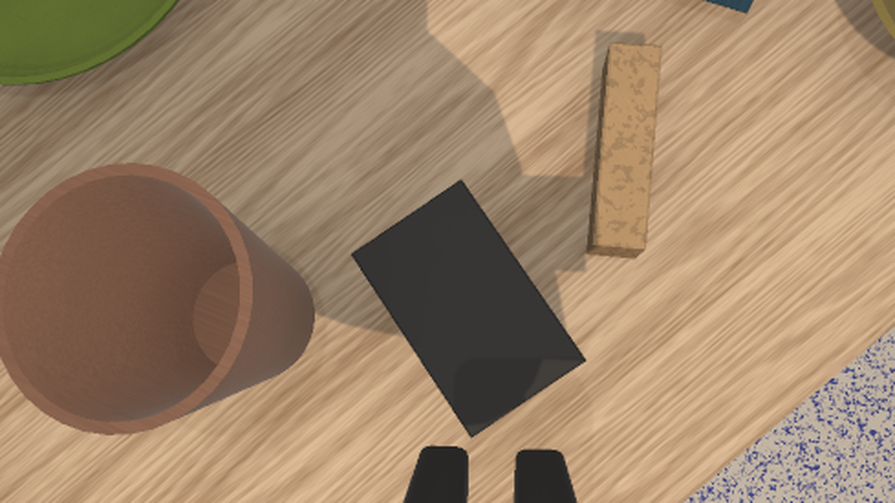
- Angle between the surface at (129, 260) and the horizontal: 82 degrees
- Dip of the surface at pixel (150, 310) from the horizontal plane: 82 degrees
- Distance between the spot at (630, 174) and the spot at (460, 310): 7.3 cm
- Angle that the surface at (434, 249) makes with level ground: 0 degrees
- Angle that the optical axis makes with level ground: 78 degrees
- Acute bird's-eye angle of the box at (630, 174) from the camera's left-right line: 84 degrees
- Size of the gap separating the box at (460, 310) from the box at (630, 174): 2.4 cm
